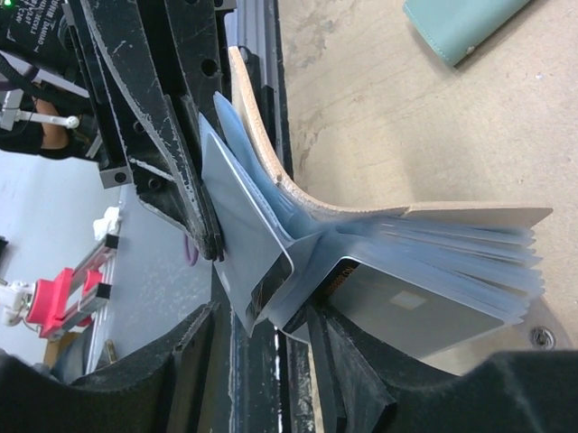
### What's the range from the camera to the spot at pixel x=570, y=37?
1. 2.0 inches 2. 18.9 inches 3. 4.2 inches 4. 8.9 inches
4

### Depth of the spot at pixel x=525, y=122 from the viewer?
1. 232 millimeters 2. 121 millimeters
1

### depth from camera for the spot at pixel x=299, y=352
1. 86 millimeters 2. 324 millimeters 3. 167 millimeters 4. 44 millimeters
2

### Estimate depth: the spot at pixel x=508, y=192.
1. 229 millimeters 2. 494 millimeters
1

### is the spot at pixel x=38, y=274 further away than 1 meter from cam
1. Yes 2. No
1

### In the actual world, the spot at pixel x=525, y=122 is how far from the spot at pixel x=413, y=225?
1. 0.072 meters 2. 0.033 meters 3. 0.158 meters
3

